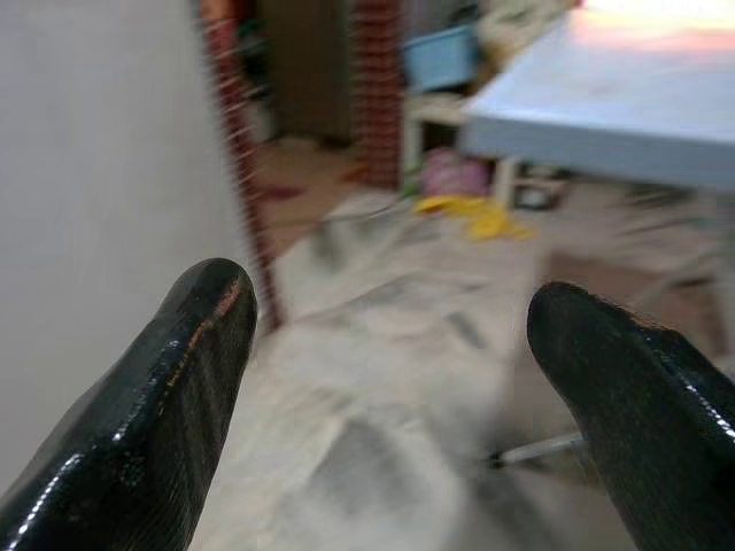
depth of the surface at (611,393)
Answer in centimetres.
7.6 cm.
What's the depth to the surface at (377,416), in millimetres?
1027 mm.
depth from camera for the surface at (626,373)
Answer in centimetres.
7.4 cm.
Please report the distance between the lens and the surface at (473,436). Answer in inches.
38.3 in.
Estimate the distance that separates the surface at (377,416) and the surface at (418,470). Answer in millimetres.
151 mm.
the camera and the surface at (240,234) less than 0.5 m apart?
Nope.
